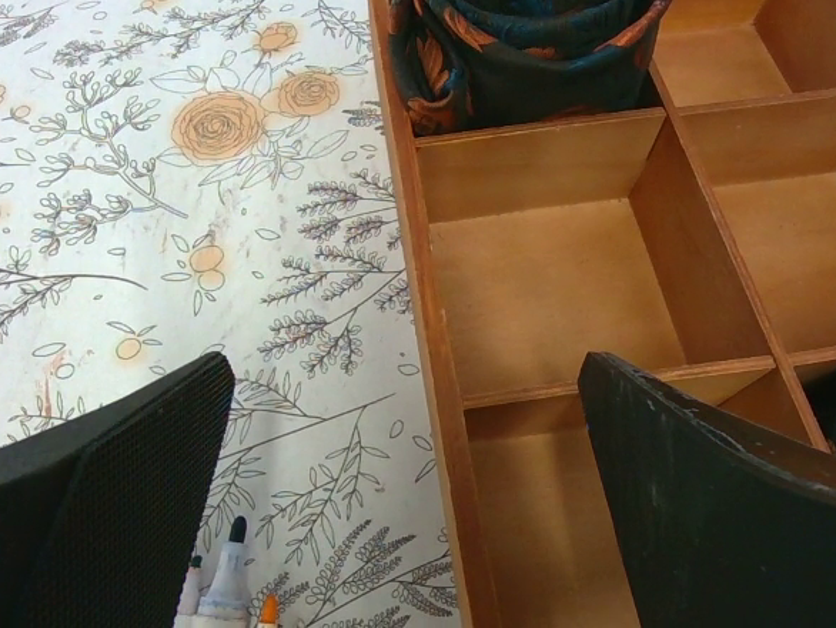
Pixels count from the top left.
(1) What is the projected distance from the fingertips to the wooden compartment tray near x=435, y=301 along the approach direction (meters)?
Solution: 0.022 m
